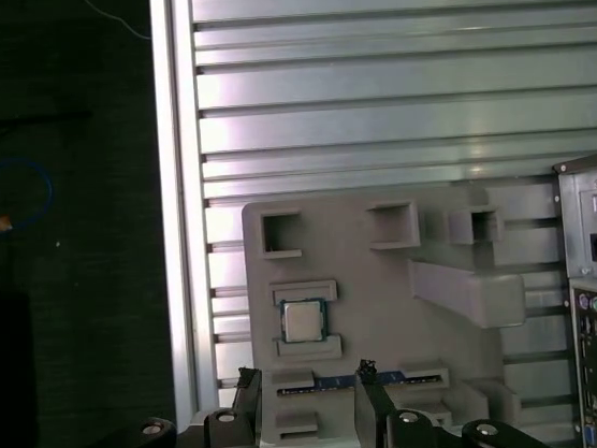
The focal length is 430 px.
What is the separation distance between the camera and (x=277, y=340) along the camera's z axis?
14.23 inches

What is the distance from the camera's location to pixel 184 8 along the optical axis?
0.376 m

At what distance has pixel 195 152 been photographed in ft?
1.229

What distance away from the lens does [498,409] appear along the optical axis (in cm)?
35.0

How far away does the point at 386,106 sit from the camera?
0.385 meters

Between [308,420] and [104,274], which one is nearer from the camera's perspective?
[308,420]

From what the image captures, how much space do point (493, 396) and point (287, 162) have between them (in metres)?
0.263

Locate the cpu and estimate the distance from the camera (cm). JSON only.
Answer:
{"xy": [303, 321], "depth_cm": 35.6}

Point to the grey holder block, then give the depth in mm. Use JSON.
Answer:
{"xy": [370, 278], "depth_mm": 373}

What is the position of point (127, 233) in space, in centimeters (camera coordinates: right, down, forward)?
(-49.3, 2.8, 120.5)

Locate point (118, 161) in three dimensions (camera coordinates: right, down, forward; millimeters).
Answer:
(-521, -181, 1207)

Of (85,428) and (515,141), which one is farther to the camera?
(85,428)

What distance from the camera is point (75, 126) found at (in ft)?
3.946

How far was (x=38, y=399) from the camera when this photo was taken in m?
1.173

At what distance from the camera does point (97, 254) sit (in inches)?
47.22

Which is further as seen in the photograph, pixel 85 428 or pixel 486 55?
pixel 85 428

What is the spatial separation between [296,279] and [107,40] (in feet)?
3.813

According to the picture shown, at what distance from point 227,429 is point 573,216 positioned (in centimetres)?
38.6

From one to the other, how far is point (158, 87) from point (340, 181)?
184mm
